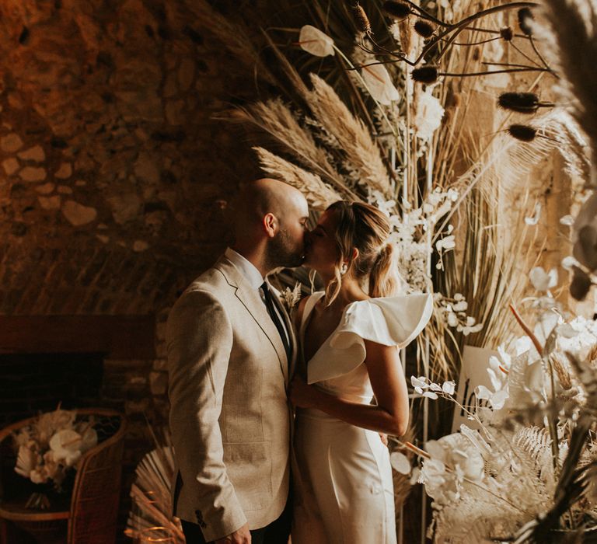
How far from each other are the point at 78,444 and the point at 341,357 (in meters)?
1.54

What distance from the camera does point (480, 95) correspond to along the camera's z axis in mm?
2318

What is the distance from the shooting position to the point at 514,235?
2.13 meters

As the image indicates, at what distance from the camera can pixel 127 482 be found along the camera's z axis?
2.94 metres

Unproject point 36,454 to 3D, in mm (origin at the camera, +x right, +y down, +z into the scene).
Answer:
(-1179, 819, 2424)

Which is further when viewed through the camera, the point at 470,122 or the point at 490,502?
the point at 470,122

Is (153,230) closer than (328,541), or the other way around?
(328,541)

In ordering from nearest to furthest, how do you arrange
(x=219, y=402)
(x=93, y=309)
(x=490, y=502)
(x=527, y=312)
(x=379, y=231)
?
(x=490, y=502) < (x=219, y=402) < (x=379, y=231) < (x=527, y=312) < (x=93, y=309)

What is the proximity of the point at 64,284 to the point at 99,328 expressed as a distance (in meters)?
0.29

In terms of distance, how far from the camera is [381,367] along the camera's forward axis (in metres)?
1.44

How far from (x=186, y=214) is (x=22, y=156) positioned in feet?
2.92

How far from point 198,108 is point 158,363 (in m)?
1.41

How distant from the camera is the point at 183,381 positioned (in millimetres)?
1307

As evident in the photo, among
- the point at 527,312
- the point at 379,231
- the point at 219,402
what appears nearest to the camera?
the point at 219,402

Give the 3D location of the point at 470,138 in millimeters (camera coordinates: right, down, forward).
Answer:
(722, -559, 2264)

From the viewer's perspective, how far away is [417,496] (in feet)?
7.88

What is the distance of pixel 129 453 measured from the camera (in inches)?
116

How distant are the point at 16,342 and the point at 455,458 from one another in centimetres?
264

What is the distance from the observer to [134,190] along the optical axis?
2.91 meters

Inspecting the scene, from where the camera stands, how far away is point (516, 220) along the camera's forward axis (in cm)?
219

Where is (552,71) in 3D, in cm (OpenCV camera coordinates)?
(27, -21, 57)

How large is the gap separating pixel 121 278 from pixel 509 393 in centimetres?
246
